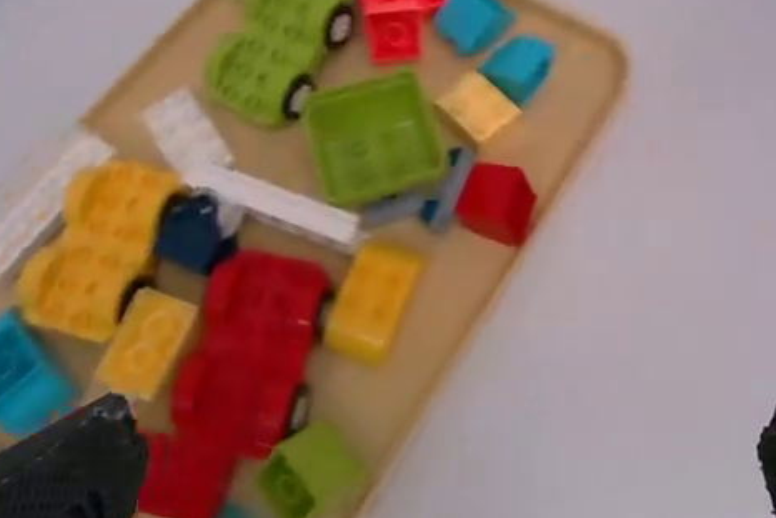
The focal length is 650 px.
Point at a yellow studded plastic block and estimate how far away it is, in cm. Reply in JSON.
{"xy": [155, 327], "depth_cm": 31.9}
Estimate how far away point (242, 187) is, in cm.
33.2
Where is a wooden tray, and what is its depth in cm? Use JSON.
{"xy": [373, 402], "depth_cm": 32.3}
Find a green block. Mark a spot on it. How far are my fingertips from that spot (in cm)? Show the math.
Where the fingertips would meet: pixel (448, 435), depth ≈ 9.5 cm
Green block: pixel (373, 134), depth ≈ 35.6 cm
Forward = object depth - fingertip depth = 35.6 - 9.5 = 26.1 cm
Right of the fingertips ≈ -4.0 cm
Down from the fingertips ≈ -7.0 cm
Total distance = sqrt(forward^2 + right^2 + down^2) = sqrt(26.1^2 + (-4.0)^2 + (-7.0)^2) = 27.3 cm
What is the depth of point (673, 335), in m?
0.330
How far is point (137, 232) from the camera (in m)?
0.341
